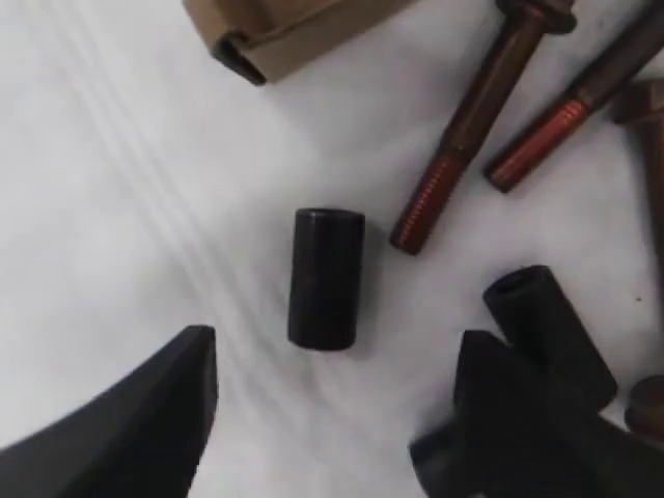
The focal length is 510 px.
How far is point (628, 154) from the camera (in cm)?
13.3
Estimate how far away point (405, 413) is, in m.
0.145
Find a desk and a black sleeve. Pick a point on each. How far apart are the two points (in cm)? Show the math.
Desk: pixel (125, 187), depth ≈ 14.5 cm
Black sleeve: pixel (326, 278), depth ≈ 12.7 cm
Difference in the image plane ≈ 6.2 cm
Depth difference = 14.5 − 12.7 = 1.8 cm
Distance = √(difference in the image plane² + depth difference²) = √(6.2² + 1.8²) = 6.5 cm
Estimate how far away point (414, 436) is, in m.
0.145
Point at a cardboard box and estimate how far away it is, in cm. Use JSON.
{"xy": [275, 42], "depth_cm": 10.5}
